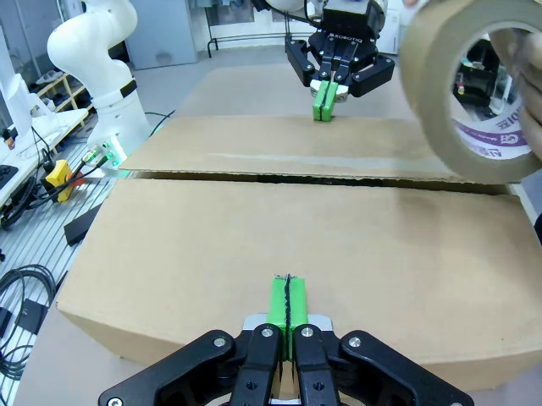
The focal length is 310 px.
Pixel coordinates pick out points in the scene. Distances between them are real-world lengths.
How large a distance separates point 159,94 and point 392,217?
10.458 ft

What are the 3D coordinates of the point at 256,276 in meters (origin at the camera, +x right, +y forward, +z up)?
(-0.009, 0.176, -0.038)

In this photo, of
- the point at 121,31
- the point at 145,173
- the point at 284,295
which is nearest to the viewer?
the point at 284,295

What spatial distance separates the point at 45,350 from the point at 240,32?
13.361 feet

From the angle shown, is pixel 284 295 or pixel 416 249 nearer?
pixel 284 295

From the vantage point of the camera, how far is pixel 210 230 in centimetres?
20.4

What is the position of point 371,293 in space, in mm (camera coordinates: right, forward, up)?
(55, 161, -45)

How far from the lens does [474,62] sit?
2.033 m

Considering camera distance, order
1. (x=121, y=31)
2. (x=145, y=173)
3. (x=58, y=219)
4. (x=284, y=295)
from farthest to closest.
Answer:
(x=58, y=219), (x=121, y=31), (x=145, y=173), (x=284, y=295)

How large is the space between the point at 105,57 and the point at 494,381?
0.785 meters

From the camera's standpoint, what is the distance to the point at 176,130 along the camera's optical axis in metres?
0.316

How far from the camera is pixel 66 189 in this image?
648 mm

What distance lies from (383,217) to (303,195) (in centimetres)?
5.9

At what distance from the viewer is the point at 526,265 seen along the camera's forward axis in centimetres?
15.5

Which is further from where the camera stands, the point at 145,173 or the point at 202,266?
the point at 145,173

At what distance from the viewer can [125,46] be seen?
3.352 metres

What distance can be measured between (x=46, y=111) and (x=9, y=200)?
41.6cm

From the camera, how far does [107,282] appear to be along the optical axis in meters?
0.181

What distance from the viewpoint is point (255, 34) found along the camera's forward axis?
3.498 metres

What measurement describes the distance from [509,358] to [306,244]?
5.80 inches

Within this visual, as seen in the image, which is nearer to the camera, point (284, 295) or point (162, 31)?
point (284, 295)

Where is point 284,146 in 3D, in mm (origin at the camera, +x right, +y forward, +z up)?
(12, 269, 57)

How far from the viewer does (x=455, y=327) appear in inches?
5.43
